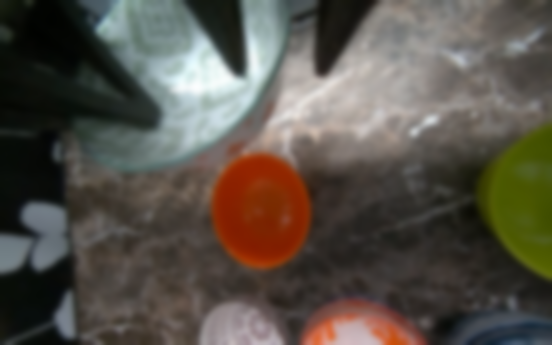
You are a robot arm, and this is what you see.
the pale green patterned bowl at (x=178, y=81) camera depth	0.140 m.
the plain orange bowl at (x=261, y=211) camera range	0.242 m.
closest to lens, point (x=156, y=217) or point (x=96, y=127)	Point (x=96, y=127).
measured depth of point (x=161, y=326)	0.323 m.
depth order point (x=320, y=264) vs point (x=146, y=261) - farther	Point (x=146, y=261).
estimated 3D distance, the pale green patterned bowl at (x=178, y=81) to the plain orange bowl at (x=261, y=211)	0.154 m.
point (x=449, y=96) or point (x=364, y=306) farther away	Point (x=449, y=96).
